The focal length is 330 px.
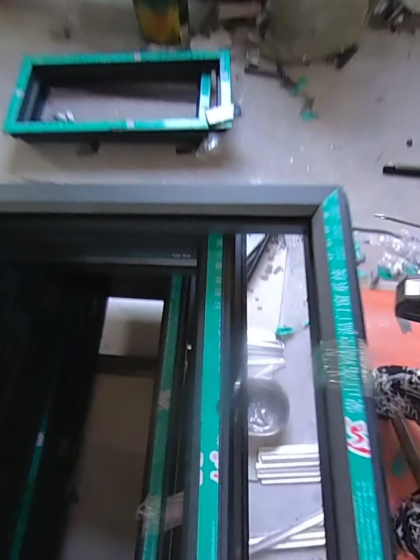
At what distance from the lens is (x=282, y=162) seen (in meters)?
1.55

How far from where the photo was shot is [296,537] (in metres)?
0.99

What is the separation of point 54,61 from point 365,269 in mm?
1697

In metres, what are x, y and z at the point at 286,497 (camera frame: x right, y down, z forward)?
(0.235, 0.670, 1.034)

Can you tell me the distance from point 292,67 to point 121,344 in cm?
163.5

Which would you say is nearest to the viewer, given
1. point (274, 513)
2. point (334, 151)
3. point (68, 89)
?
point (274, 513)

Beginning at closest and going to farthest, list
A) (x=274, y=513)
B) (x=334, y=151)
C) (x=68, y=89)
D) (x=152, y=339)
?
(x=274, y=513)
(x=152, y=339)
(x=334, y=151)
(x=68, y=89)

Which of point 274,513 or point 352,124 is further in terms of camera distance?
point 352,124

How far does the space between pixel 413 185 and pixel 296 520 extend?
1404mm

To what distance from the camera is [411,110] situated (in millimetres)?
1610

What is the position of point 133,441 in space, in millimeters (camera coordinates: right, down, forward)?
(-240, 508, 1062)

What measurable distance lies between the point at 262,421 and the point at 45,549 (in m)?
0.75

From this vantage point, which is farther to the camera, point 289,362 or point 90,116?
point 90,116

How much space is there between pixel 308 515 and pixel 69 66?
2.09 m

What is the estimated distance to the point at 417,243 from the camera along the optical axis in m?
1.33

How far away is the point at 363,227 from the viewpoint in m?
1.41

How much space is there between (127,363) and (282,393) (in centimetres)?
53.7

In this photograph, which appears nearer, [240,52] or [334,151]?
[334,151]

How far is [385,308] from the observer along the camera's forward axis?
1232 mm

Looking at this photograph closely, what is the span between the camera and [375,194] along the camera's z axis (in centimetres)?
149.1

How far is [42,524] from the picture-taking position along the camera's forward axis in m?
1.01

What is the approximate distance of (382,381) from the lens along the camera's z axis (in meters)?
0.91

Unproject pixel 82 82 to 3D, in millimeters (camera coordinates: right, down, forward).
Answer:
(-644, -997, 1688)
